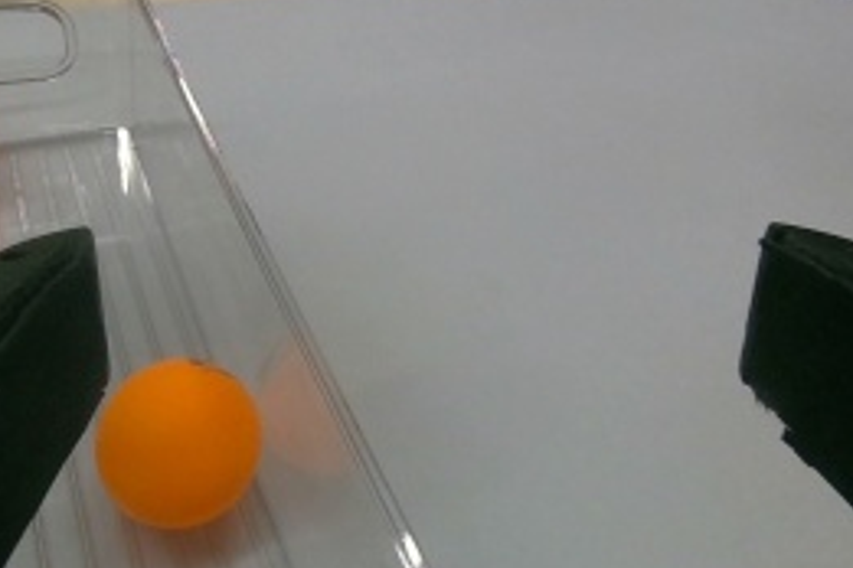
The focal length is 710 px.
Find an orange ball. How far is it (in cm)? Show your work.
Position in the image: (178, 452)
Edge pixels: (178, 360), (178, 527)
Apparent span = 527 - 360 = 167 px
Real span ~ 3.8 cm
Distance = focal length * real span / apparent span = 710 * 3.8 / 167 = 16.2 cm
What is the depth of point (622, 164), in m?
0.344
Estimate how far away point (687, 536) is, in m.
0.209
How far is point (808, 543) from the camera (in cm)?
21.3
